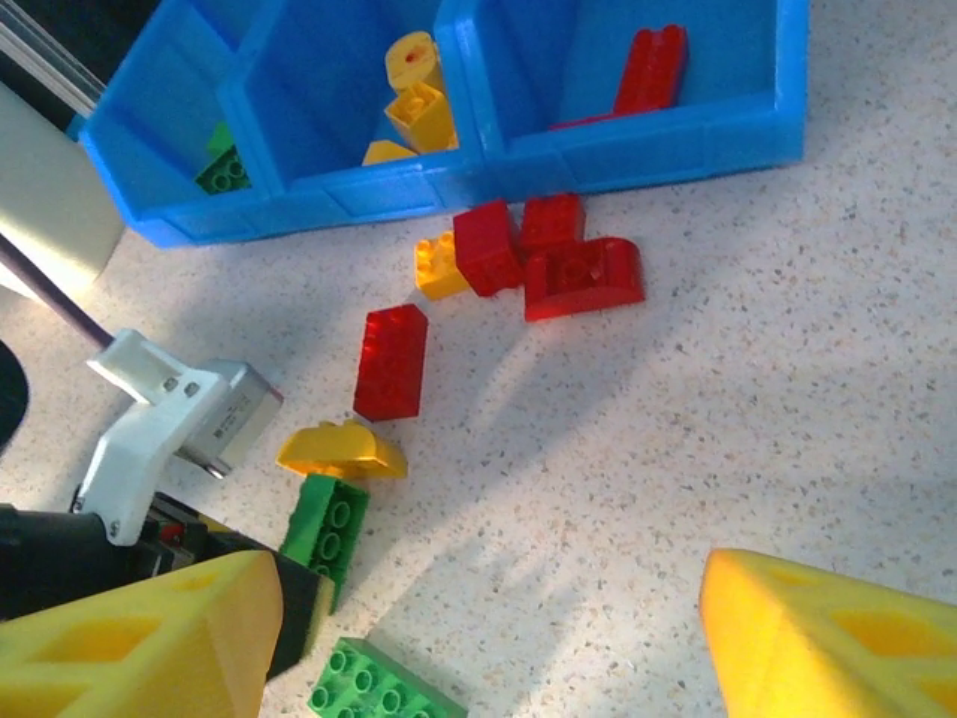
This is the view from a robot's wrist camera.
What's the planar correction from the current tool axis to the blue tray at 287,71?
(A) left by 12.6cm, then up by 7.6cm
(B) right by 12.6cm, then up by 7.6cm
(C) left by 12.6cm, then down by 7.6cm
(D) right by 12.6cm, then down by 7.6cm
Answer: A
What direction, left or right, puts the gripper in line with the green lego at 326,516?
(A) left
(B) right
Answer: A
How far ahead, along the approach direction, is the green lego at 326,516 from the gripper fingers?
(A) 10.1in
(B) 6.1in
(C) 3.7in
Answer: B
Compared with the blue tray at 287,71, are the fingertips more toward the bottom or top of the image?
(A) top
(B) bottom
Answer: B
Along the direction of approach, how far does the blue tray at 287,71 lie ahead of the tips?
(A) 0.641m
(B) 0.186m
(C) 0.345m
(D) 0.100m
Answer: C
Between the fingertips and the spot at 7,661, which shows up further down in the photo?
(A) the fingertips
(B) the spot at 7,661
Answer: B
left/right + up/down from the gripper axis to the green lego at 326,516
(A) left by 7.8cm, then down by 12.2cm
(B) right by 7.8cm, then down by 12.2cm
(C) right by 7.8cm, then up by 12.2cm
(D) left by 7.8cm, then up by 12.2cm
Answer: A
